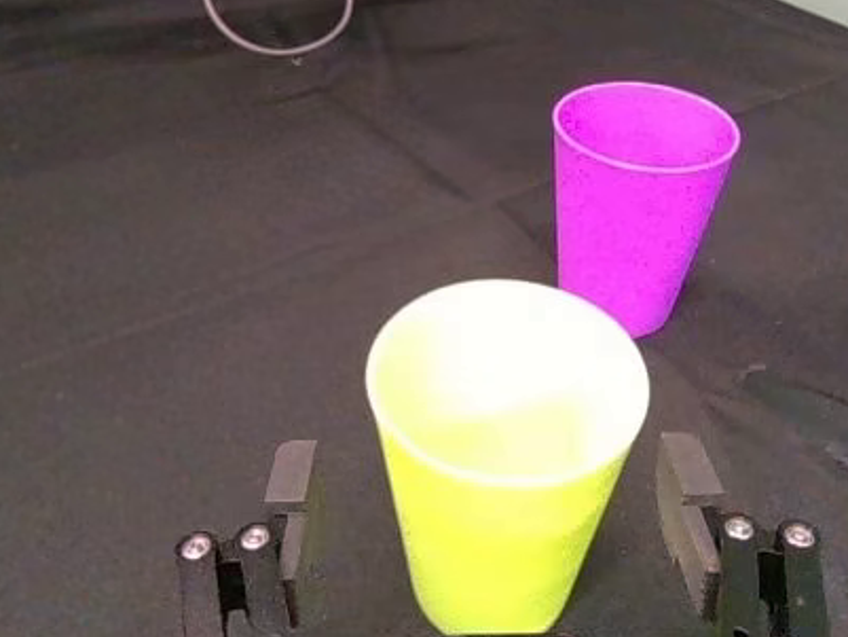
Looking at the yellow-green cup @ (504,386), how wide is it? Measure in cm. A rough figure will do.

I'd say 6 centimetres.

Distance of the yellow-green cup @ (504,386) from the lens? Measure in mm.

The depth is 219 millimetres.

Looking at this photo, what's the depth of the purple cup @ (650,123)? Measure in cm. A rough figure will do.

It's 31 centimetres away.

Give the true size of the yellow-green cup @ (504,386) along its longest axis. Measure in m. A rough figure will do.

That's around 0.09 metres.

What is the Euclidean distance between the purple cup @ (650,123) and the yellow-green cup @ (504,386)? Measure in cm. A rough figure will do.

Close to 14 centimetres.

